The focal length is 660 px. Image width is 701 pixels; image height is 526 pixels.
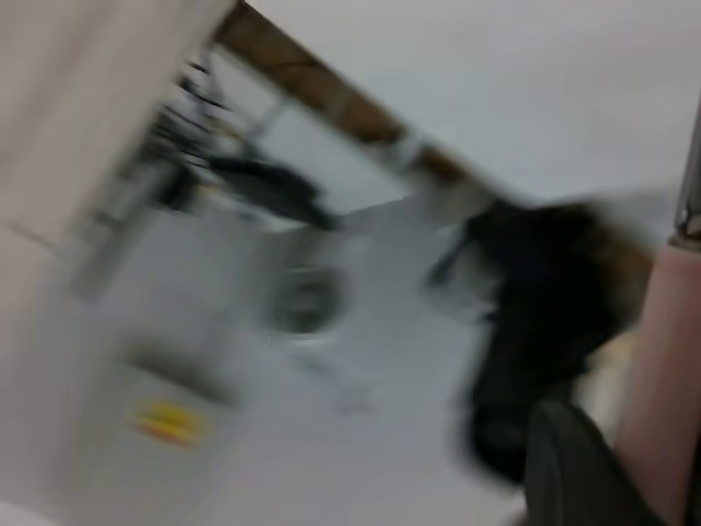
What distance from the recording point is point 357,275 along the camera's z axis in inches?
113.83

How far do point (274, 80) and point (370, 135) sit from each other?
8.13 inches

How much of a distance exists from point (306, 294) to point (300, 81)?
5.557 feet

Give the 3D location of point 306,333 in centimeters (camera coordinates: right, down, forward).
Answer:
(-16.7, 28.4, 289.2)

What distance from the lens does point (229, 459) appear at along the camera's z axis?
320.0 cm

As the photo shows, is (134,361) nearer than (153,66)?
No

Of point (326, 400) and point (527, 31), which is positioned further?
point (326, 400)

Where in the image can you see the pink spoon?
(662, 374)

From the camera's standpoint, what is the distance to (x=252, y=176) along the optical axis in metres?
1.836

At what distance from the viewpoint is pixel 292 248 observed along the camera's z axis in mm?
3020

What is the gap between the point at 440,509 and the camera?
2.910 m

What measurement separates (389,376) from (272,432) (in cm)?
64.1

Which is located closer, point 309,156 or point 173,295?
point 309,156

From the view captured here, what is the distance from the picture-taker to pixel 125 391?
327.9 cm

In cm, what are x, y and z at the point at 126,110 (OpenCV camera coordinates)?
(-23.7, -17.2, 73.0)

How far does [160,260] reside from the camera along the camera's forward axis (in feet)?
10.639

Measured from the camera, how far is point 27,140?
664 mm

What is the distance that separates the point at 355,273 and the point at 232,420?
3.181 feet
